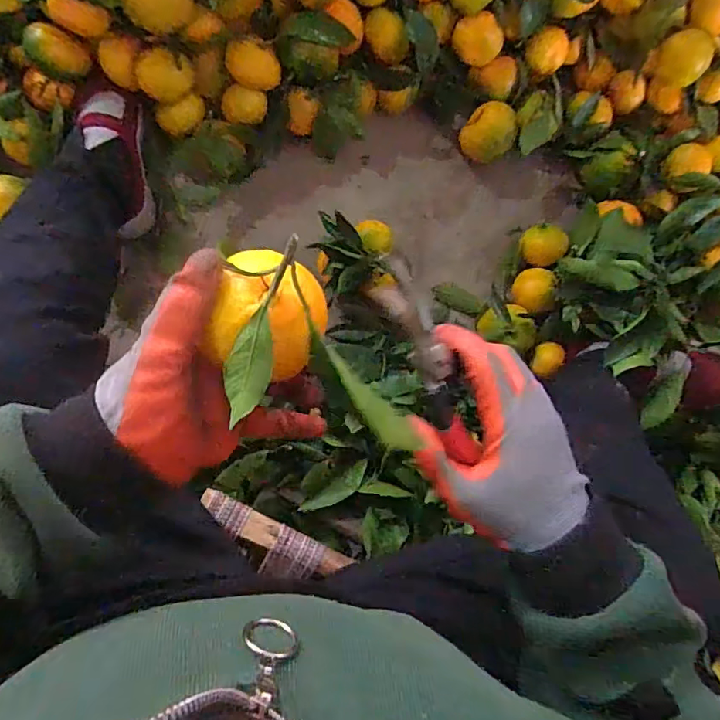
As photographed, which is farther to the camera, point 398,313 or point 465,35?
point 465,35

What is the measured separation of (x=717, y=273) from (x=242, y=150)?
644mm

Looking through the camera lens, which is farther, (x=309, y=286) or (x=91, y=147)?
(x=91, y=147)

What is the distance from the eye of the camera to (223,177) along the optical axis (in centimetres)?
67.2

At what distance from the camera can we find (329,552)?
483 millimetres

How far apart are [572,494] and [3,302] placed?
44.0 cm

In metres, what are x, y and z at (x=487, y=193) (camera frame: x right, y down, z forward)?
(0.193, -0.251, 0.746)

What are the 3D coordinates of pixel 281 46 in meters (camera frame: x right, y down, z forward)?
(-0.100, -0.401, 0.633)

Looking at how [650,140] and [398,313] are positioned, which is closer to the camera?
[398,313]

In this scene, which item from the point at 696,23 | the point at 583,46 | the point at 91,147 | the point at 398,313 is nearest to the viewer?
the point at 398,313

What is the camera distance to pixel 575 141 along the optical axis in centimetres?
72.1

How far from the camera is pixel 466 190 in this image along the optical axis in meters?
0.75

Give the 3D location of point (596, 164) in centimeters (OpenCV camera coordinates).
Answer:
(34.2, -28.2, 71.5)

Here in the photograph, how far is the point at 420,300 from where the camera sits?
749mm

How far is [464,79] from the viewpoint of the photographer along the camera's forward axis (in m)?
0.71

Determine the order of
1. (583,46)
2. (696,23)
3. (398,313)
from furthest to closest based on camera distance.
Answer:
(583,46), (696,23), (398,313)

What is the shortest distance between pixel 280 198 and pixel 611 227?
1.508 feet

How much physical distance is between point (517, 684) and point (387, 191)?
0.62 metres

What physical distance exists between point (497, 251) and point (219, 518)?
534mm

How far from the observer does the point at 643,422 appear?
648mm

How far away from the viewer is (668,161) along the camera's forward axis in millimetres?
719

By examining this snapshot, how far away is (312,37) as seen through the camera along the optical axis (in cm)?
63.7

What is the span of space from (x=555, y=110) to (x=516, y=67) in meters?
0.08
